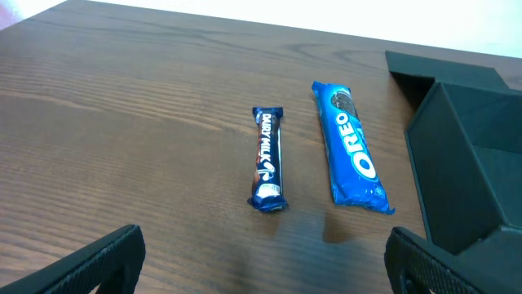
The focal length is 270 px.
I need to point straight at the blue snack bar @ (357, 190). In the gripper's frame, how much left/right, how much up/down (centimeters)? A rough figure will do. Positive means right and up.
(9, -7)
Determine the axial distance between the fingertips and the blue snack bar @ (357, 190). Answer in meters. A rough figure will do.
0.13
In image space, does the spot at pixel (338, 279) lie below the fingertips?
yes
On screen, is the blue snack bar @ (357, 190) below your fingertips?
no
